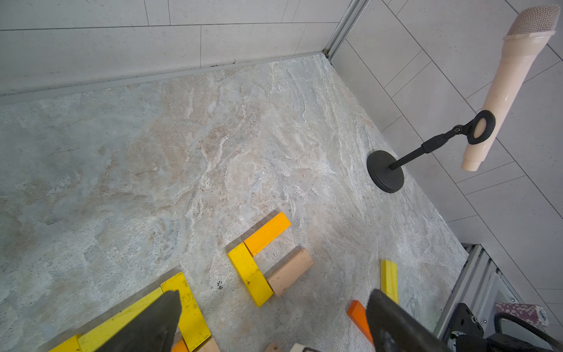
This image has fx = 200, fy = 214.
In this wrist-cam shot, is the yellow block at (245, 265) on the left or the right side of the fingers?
Left.

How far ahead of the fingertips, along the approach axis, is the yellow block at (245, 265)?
15.9 centimetres.

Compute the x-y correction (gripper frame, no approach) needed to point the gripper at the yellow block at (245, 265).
Left: 4.4 centimetres and down: 15.7 centimetres.

